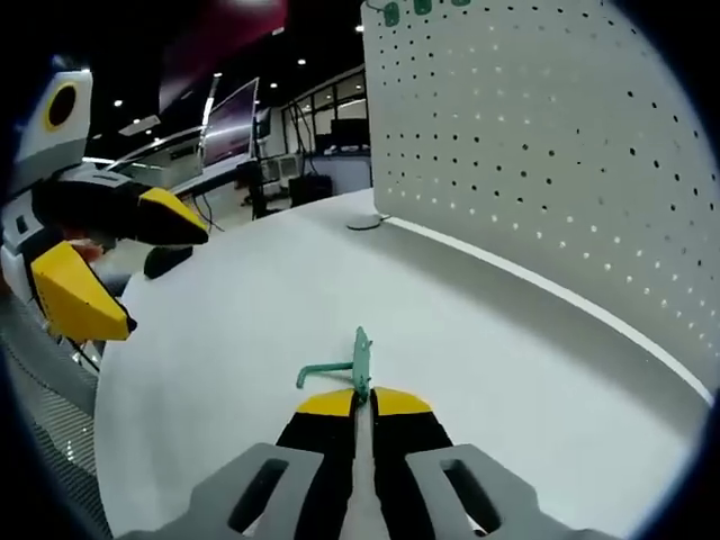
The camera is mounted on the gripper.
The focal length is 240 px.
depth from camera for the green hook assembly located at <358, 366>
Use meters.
0.125
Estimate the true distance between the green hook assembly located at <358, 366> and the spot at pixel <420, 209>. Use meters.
0.224
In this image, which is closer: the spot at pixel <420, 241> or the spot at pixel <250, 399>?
spot at pixel <250, 399>
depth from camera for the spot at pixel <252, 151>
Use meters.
0.504
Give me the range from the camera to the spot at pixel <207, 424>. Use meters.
0.098
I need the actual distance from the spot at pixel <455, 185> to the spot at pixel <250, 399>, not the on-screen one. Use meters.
0.269
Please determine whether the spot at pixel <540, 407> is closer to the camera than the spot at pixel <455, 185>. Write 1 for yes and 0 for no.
1
